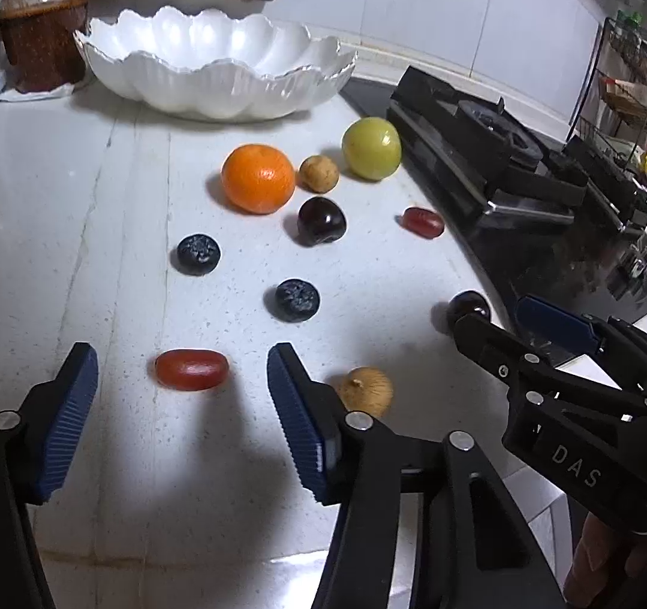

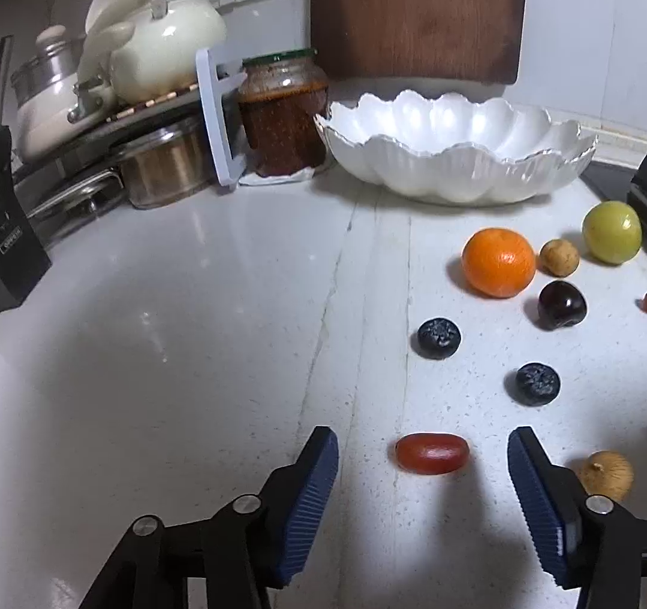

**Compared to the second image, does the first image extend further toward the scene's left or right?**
right

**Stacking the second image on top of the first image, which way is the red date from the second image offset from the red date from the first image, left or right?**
right

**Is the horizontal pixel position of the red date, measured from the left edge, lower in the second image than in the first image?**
no

